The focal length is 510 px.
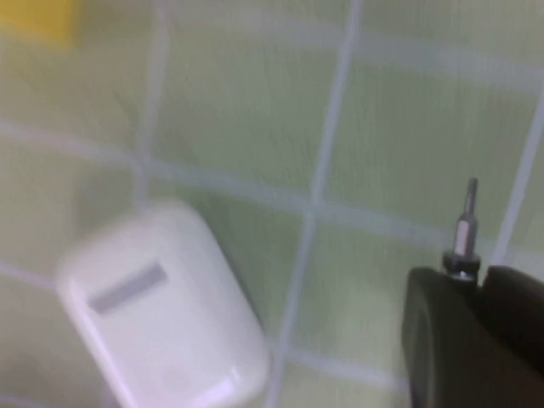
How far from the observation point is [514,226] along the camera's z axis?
147mm

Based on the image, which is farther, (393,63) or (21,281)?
(21,281)

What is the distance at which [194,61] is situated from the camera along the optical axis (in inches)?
5.97

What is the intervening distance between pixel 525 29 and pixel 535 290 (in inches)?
2.96

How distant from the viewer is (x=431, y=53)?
5.64 inches

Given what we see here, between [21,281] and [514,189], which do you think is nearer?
[514,189]

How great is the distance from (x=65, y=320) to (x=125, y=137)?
0.211 feet

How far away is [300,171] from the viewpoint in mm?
154

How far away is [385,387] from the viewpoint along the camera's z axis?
6.25 inches

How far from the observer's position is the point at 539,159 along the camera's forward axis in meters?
0.143

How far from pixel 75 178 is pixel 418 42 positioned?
110 mm

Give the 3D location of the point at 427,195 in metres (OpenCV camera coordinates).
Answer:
(0.048, -0.004, 0.150)

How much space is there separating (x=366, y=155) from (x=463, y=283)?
48mm

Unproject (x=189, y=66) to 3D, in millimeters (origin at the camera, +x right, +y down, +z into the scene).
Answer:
(-22, -42, 152)

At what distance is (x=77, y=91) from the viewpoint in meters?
0.159

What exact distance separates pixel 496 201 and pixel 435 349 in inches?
3.15

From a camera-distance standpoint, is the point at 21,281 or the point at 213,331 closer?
the point at 213,331

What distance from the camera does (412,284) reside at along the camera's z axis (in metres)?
0.112

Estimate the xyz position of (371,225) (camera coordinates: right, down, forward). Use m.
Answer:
(0.032, 0.005, 0.154)

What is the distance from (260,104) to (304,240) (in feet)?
0.141

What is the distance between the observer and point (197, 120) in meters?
0.155
